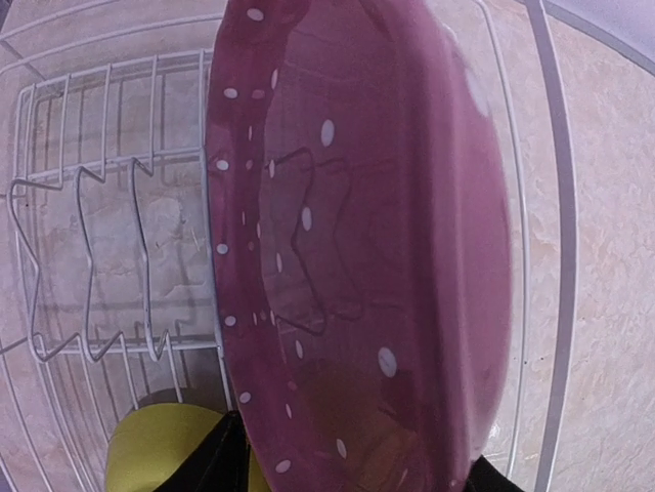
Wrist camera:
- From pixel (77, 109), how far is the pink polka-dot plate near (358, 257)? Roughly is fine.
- 24 cm.
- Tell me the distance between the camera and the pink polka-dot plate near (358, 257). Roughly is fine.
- 7 cm.
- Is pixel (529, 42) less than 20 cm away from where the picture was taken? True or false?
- False.
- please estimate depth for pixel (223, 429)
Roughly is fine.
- 8 cm.
